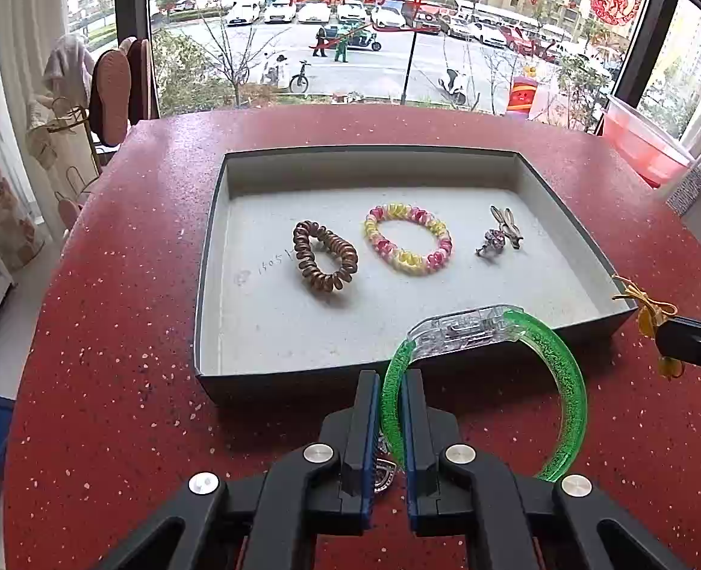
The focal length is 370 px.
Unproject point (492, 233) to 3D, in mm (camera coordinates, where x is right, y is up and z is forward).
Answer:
(115, 42, 285)

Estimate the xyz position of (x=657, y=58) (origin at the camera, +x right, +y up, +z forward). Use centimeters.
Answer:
(117.8, 91.7, 87.5)

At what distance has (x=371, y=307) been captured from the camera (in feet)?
0.786

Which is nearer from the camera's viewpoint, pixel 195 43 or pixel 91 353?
pixel 91 353

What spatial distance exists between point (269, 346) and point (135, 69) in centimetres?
90.2

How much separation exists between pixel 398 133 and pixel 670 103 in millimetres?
1573

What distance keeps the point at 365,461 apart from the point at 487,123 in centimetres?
50.7

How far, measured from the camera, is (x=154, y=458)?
167 mm

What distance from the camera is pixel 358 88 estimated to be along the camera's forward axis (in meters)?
1.083

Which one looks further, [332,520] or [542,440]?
[542,440]

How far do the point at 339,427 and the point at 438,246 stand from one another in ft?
0.695

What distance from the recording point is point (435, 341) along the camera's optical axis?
127 millimetres

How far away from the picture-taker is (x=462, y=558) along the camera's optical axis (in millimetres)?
143

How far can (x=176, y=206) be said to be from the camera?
11.81 inches

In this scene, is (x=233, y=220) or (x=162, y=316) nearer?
(x=162, y=316)

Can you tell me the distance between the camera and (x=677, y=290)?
0.917 feet

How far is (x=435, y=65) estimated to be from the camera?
1.018 meters

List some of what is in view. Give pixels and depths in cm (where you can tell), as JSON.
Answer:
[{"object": "brown coil hair tie", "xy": [325, 263]}, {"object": "grey tray", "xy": [292, 377], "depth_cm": 17.4}, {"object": "green glitter bangle", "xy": [563, 374]}, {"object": "pink-yellow bead bracelet", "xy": [409, 238]}]
